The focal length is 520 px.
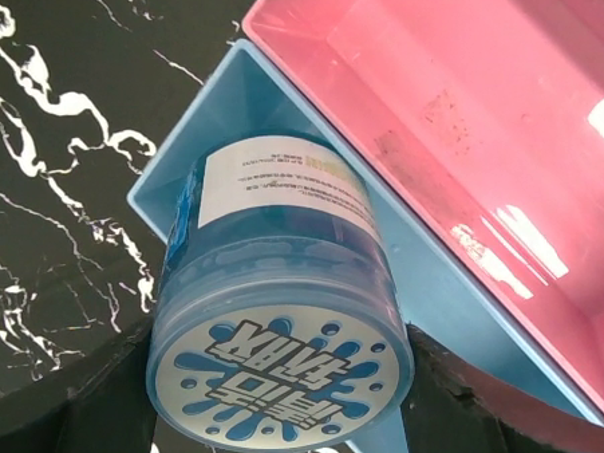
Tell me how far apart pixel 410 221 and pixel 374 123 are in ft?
0.150

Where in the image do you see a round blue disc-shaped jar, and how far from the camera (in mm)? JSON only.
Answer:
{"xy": [277, 337], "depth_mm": 105}

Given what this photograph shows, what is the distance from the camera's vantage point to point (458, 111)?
0.208 m

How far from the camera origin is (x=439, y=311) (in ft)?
0.752

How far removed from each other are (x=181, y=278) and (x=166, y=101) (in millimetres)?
163

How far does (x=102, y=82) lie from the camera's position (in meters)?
0.266

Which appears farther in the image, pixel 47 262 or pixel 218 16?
pixel 47 262

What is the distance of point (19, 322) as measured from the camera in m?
0.327

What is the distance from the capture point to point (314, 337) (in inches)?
4.16

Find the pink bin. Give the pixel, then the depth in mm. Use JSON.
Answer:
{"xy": [504, 136], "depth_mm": 205}

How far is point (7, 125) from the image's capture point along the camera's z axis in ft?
0.962

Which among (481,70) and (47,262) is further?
(47,262)

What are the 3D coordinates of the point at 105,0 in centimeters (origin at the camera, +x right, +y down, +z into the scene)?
(-9.5, -10.8, 25.5)

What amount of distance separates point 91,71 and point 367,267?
0.211m

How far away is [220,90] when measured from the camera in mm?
170

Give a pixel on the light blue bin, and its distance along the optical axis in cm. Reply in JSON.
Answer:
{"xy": [451, 296], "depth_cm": 22.6}

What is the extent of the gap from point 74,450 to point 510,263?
0.156 meters

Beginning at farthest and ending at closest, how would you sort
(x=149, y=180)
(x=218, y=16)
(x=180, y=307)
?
(x=218, y=16)
(x=149, y=180)
(x=180, y=307)

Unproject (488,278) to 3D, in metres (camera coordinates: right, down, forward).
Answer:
(0.054, 0.015, 0.151)

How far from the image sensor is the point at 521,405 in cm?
8.5
